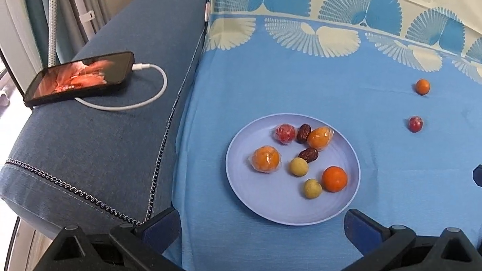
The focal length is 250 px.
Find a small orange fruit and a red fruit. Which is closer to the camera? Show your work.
Small orange fruit: at (334, 176), depth ~ 34.0 cm
Red fruit: at (285, 133), depth ~ 39.1 cm
Depths: 34.0 < 39.1
Answer: small orange fruit
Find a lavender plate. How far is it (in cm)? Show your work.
Location: (275, 196)
Edge pixels: (226, 169), (360, 169)
Size in the image = 360 - 226 = 134 px
Actual size ~ 19.4 cm
Depth = focal length * actual size / size in the image = 250 * 19.4 / 134 = 36.2 cm
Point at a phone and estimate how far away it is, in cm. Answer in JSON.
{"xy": [98, 75], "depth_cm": 24.8}
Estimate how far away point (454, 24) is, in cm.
59.0
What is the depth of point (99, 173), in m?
0.214
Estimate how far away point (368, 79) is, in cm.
53.0
